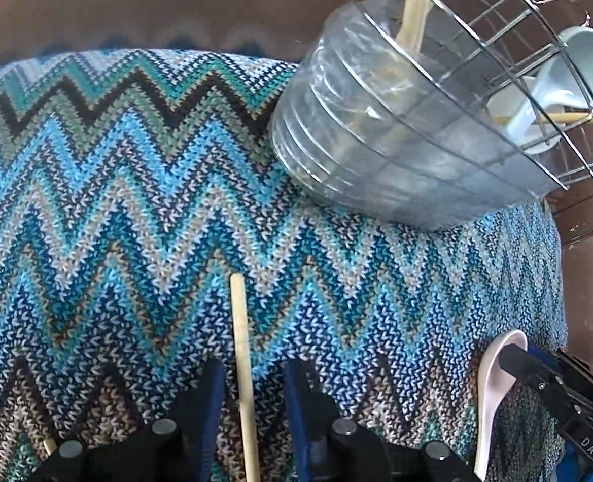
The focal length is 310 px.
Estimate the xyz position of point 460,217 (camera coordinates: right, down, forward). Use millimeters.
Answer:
(90, -15, 154)

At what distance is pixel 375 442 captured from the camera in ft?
0.241

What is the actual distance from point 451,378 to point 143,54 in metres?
0.260

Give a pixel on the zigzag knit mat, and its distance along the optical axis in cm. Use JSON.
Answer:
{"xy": [56, 224], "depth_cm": 10.1}

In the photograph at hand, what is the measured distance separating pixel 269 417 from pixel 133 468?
0.230ft

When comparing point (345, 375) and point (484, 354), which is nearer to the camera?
point (345, 375)

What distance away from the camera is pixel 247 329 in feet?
0.393

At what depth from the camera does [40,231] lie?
0.097 meters

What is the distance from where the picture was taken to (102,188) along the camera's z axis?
11.4 centimetres

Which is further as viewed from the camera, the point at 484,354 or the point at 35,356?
the point at 484,354

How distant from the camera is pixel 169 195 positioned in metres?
0.125

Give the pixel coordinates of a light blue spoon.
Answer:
(563, 81)

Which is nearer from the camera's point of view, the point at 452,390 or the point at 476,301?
the point at 452,390

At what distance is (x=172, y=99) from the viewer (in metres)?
0.141

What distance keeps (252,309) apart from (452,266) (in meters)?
0.128

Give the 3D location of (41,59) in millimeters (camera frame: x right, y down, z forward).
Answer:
(-149, -123, 120)

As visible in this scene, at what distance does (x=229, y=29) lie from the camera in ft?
0.510

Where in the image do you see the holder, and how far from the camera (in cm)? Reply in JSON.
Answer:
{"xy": [386, 156], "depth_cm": 11.9}

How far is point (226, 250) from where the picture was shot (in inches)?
4.99

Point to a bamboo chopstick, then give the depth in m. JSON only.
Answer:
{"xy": [240, 330], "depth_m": 0.118}

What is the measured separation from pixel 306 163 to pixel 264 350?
86 millimetres
